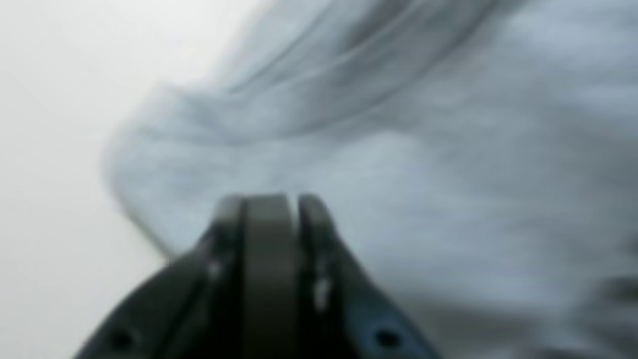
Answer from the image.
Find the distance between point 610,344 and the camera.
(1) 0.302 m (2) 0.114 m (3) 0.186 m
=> (3)
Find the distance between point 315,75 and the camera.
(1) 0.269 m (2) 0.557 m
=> (1)
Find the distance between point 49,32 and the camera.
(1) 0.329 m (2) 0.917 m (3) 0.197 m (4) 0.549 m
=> (1)
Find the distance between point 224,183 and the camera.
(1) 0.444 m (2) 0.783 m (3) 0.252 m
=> (3)
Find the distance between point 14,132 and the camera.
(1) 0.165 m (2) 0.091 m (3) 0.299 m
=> (3)
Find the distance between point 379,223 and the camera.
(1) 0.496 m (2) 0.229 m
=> (2)
